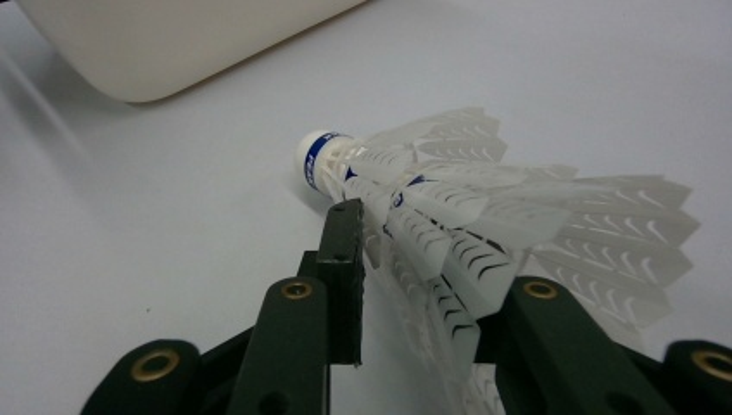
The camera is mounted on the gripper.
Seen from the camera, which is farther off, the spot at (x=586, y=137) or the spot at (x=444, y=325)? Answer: the spot at (x=586, y=137)
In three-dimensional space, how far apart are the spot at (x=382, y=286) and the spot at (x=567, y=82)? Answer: 6.4 inches
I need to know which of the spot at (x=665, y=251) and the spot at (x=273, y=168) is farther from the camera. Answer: the spot at (x=273, y=168)
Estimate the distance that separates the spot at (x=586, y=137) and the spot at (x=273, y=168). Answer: 5.8 inches
